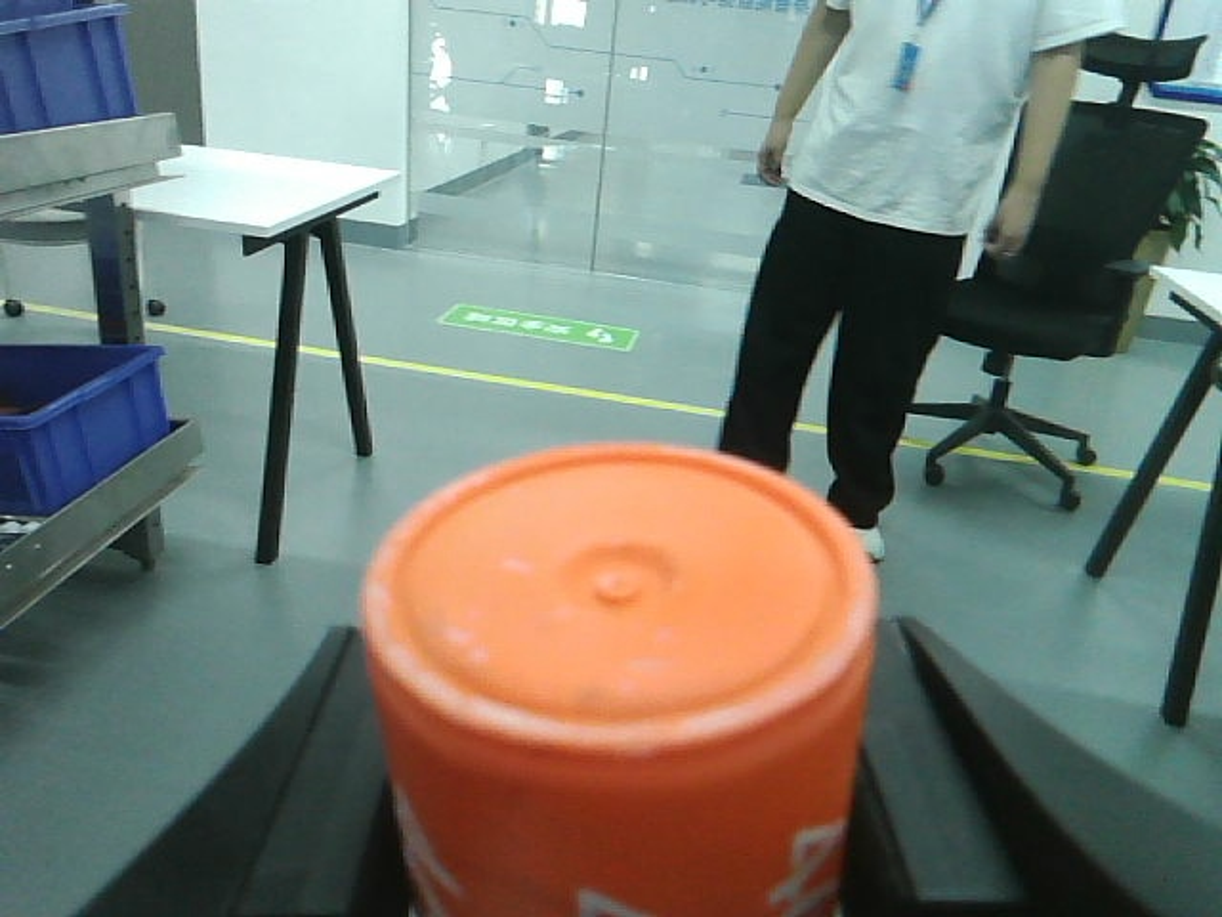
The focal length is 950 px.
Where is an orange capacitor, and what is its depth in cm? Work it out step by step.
Location: (621, 650)
Edge pixels: (371, 680), (869, 680)
Apparent size = 869 − 371 = 498 px
Physical size ≈ 4.0 cm
Depth = focal length × physical size ÷ apparent size = 950 × 4.0 ÷ 498 = 7.6 cm
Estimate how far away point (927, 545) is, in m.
2.228
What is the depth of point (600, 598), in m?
0.079
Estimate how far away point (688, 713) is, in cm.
7.0
